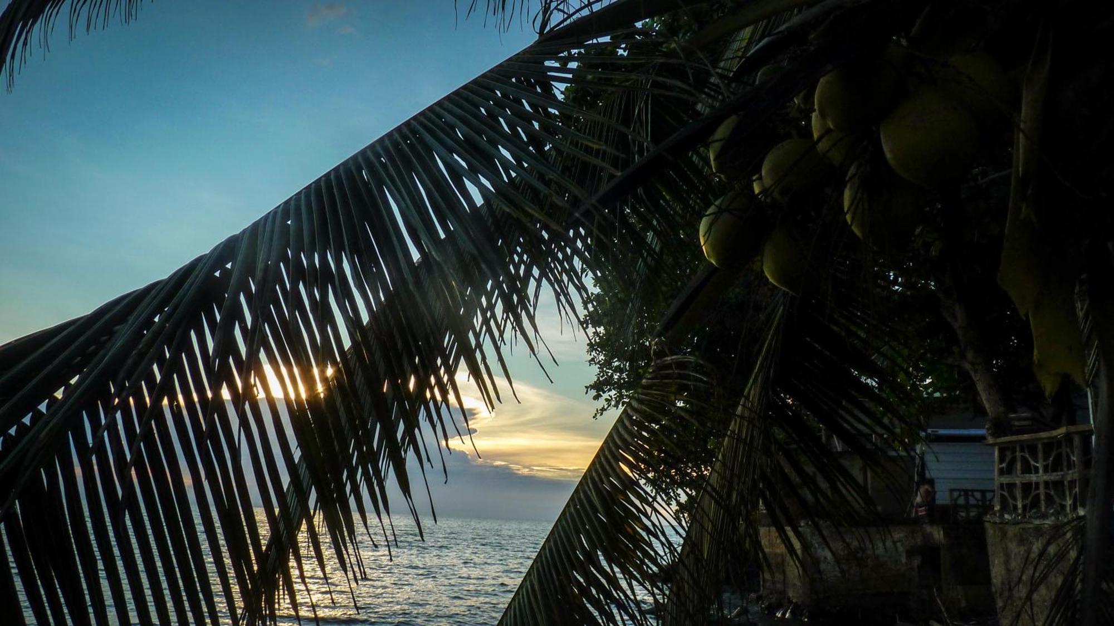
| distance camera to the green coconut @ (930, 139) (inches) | 91.6 |
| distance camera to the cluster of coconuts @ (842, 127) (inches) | 93.6 |
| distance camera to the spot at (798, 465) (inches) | 121.8 |
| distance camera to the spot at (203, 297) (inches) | 98.3 |
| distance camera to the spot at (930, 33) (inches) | 93.8 |
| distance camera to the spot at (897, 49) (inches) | 92.9 |
